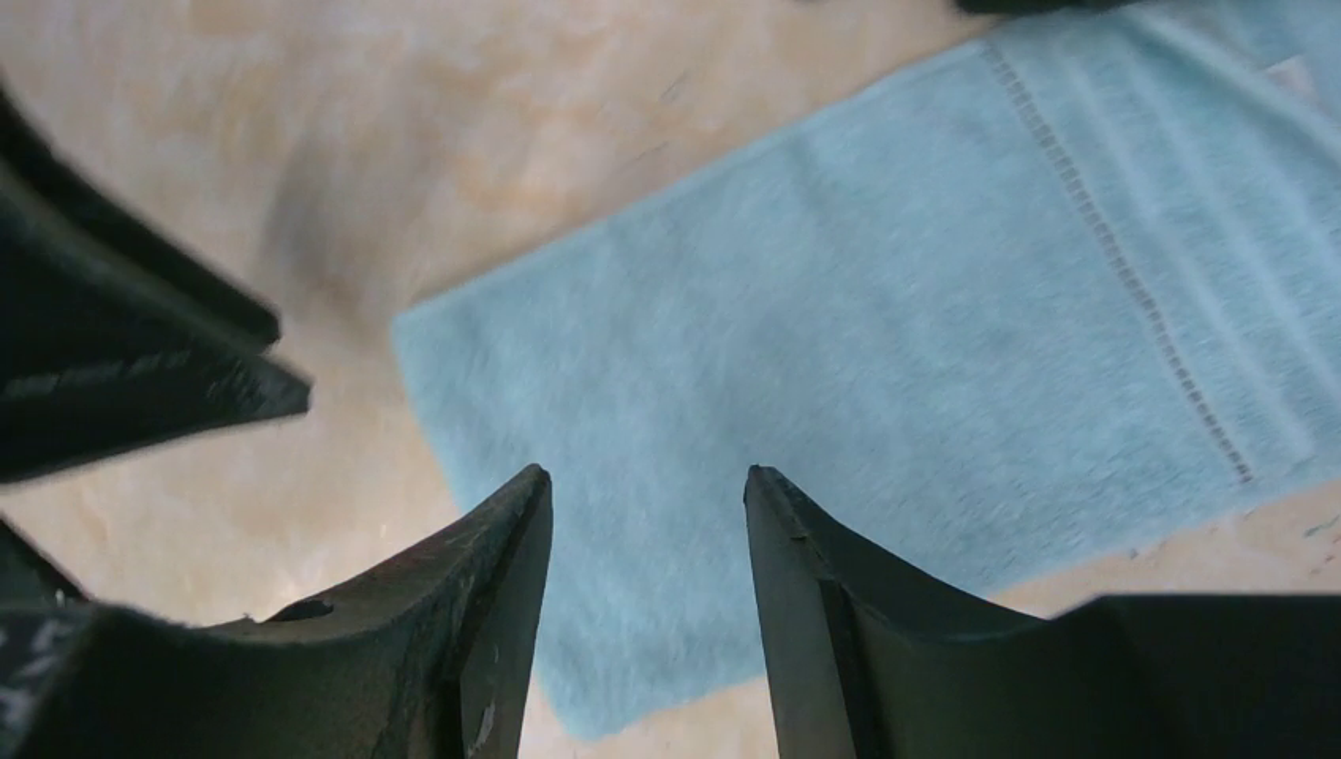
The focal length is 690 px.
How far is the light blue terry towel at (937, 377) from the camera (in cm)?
22.4
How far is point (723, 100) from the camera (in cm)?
23.0
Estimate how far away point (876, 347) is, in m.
0.224
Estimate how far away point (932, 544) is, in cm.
22.4
